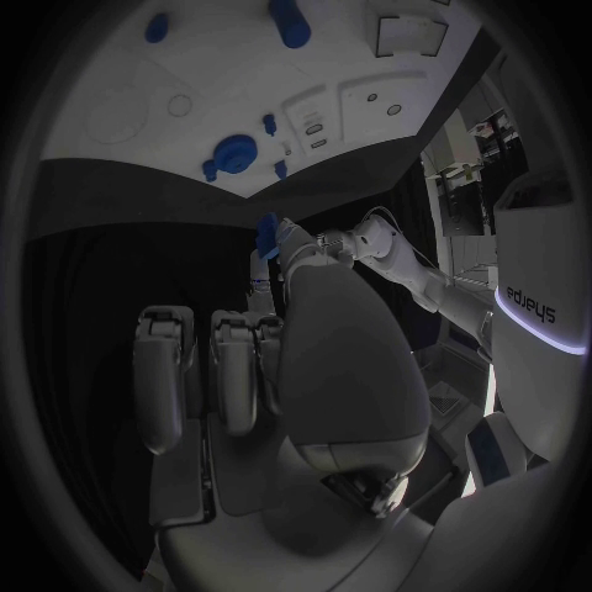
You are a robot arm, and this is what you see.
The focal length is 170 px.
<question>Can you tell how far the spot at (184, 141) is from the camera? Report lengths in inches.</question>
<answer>5.2 in</answer>
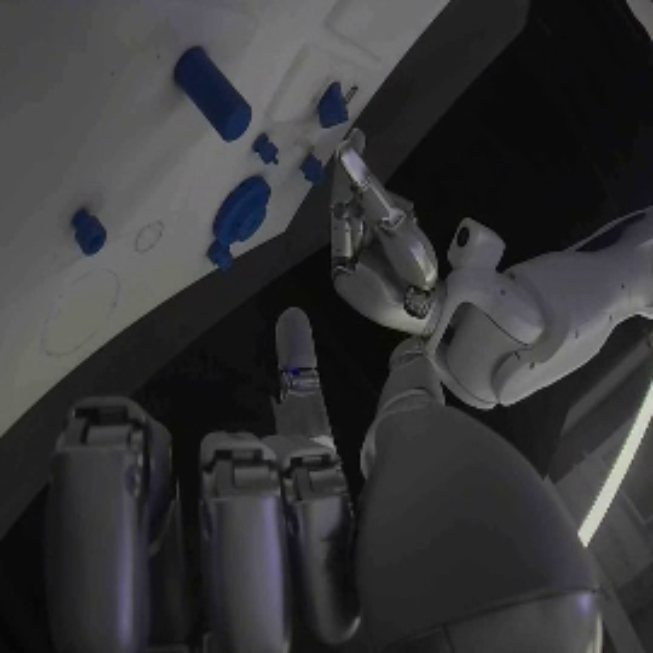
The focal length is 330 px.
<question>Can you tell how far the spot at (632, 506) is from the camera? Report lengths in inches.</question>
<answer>61.6 in</answer>
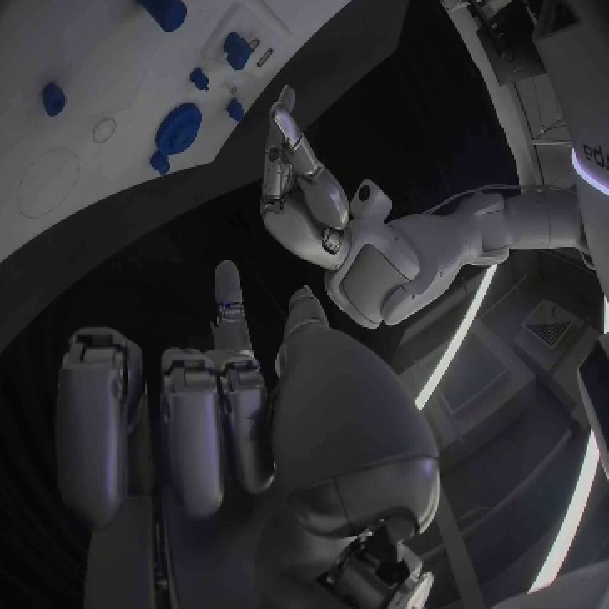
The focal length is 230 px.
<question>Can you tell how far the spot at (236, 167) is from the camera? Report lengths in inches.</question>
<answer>20.0 in</answer>
